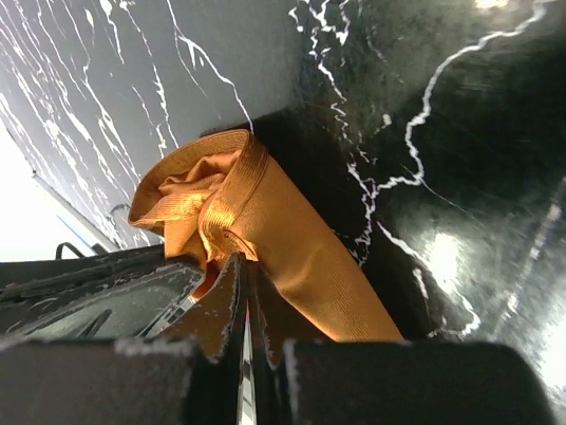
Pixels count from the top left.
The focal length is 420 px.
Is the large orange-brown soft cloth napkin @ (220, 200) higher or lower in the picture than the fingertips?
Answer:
Higher
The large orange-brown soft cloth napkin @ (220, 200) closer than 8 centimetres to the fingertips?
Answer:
Yes
